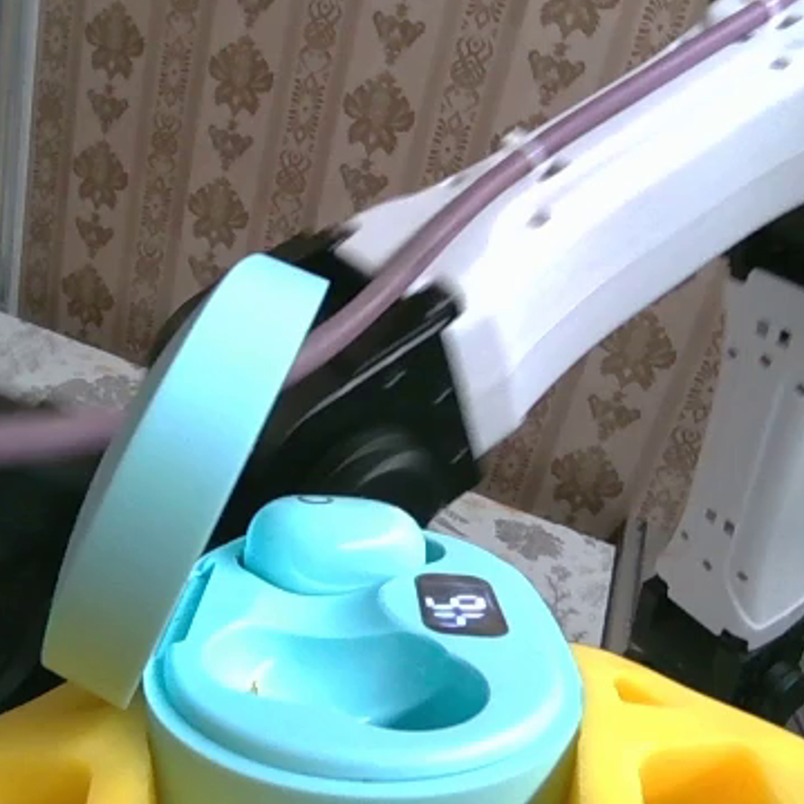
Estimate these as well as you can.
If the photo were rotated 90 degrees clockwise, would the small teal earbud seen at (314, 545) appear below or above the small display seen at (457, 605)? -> above
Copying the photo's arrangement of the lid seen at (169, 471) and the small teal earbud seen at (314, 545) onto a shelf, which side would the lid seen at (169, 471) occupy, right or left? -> left
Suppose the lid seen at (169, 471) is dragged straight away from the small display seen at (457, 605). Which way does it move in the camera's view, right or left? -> left
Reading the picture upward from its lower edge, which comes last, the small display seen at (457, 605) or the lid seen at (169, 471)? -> the lid
